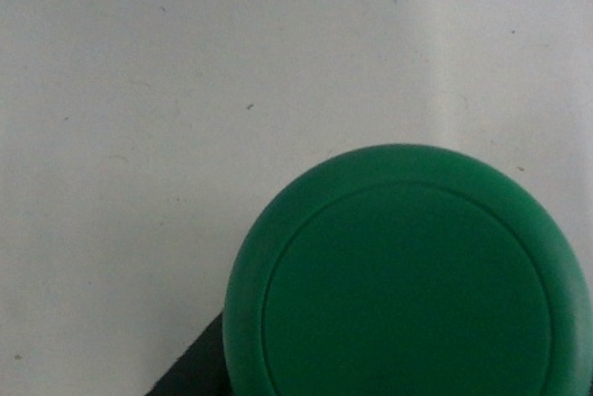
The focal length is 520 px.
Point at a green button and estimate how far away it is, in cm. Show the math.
Position in the image: (410, 318)
Edge pixels: (222, 315), (592, 315)
Size in the image = 592 - 222 = 370 px
Actual size ~ 4.7 cm
Distance from the camera = focal length * actual size / size in the image = 520 * 4.7 / 370 = 6.6 cm
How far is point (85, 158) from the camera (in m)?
0.137
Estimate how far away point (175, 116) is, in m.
0.137
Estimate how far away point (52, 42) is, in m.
0.144
